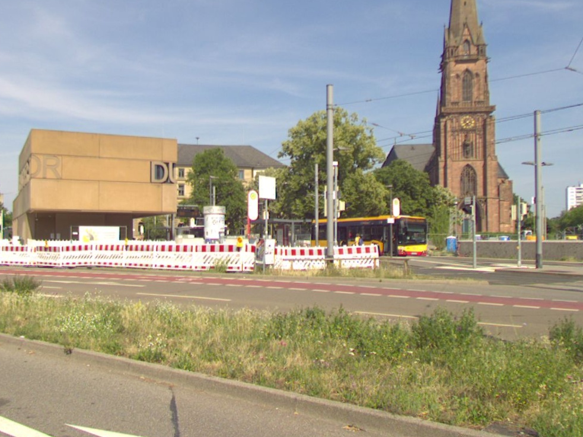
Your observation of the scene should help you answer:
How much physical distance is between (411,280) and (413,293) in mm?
3758

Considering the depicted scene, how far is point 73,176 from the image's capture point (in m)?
34.5

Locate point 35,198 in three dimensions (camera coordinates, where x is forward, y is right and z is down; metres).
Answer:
(33.38, -15.12, -1.13)

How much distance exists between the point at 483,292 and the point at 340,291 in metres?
3.91

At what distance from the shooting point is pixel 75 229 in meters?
37.8

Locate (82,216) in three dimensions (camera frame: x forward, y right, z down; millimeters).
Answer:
(38052, -13912, -131)

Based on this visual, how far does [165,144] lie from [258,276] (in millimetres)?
19585

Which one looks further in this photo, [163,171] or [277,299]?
[163,171]

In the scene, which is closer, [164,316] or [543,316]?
[164,316]

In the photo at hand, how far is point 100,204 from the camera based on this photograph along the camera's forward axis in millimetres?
35260

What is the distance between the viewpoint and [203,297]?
14.2 meters

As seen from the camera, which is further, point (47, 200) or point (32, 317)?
point (47, 200)

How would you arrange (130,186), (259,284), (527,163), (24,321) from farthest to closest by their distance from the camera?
(130,186) > (527,163) > (259,284) > (24,321)

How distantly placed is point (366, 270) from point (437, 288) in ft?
12.3

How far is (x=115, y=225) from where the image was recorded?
1559 inches

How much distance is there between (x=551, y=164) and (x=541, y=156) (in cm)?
94

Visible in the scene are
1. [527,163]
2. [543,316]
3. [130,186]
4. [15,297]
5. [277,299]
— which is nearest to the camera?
[15,297]

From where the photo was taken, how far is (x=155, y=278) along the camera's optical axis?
20590 millimetres

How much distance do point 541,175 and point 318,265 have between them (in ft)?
37.4

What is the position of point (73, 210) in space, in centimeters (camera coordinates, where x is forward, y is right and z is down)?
(3445, -1318, -48)

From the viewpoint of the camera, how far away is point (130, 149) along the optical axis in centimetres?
3627

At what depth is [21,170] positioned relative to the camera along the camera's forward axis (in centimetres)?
4039

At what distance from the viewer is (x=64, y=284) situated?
58.8 feet
